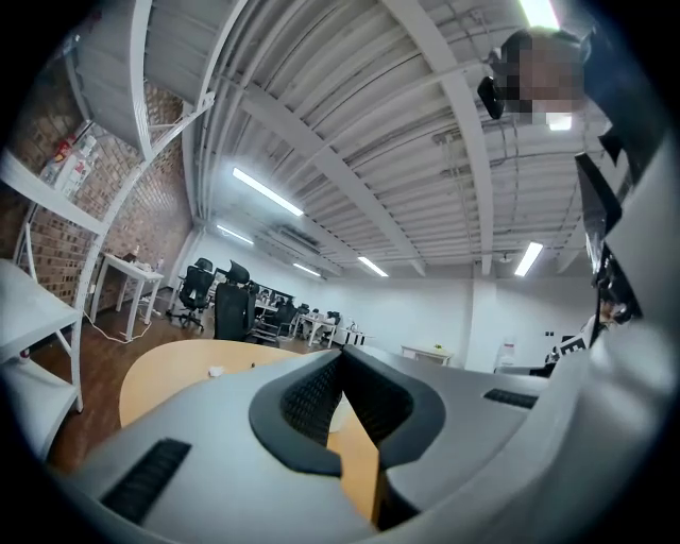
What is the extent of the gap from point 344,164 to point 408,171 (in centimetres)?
83.7

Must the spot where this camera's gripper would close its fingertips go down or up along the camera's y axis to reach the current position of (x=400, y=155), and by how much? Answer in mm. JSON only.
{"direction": "up", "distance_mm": 1423}

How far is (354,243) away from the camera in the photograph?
13.280 ft

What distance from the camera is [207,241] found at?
3714 mm

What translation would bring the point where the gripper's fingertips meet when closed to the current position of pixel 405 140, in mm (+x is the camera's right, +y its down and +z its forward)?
(697, -1483, 1314)

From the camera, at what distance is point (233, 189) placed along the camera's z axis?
2862 millimetres

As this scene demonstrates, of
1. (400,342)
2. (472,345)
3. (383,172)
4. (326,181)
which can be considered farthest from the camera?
(400,342)

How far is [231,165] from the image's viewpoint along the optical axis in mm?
2207

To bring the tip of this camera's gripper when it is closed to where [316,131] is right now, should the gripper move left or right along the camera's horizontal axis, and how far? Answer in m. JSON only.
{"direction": "left", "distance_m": 0.312}

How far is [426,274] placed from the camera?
4.001 metres

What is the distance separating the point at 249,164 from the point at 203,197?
4.536 ft

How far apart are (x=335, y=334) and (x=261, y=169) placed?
4770 mm

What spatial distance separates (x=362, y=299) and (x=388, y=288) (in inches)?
34.46

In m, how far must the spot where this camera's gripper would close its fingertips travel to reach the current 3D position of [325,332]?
5.068

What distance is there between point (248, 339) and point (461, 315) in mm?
4156

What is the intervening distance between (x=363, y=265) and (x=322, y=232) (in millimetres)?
1642

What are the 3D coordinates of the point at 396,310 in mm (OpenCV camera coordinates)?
(1509, 1125, 4182)

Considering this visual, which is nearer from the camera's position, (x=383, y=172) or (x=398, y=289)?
(x=383, y=172)

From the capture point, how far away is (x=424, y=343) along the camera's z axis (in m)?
3.451

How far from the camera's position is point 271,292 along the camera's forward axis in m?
4.468

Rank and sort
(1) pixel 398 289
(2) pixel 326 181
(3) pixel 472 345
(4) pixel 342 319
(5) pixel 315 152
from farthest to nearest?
(4) pixel 342 319, (1) pixel 398 289, (3) pixel 472 345, (2) pixel 326 181, (5) pixel 315 152

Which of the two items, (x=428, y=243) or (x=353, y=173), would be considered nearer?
(x=353, y=173)

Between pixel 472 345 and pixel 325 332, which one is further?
pixel 325 332

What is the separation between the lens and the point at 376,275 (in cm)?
489.9

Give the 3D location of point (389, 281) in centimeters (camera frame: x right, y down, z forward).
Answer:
(141.1, 33.4, 461.6)

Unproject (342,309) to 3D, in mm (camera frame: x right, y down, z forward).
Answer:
(34, 1288, 5057)

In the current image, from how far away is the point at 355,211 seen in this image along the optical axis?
113.00 inches
